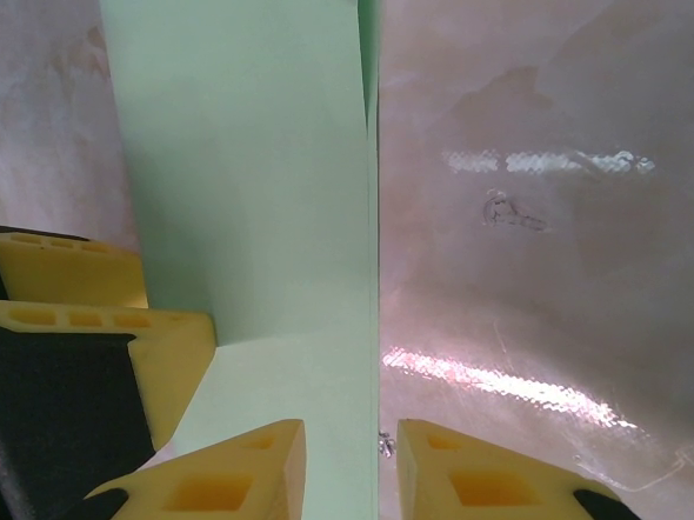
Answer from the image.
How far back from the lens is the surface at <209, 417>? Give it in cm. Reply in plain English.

Measured from the camera, the surface at <209, 417> is 19.5 cm away.

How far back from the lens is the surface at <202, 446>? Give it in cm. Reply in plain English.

Measured from the camera, the surface at <202, 446> is 20.2 cm away.

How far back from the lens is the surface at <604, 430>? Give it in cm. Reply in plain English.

Measured from the camera, the surface at <604, 430> is 10.2 cm away.

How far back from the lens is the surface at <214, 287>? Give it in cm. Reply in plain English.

Measured from the camera, the surface at <214, 287> is 17.2 cm away.

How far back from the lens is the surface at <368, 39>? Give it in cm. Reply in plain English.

Measured from the camera, the surface at <368, 39> is 11.6 cm away.

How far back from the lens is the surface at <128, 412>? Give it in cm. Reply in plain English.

Measured from the camera, the surface at <128, 412> is 11.0 cm away.

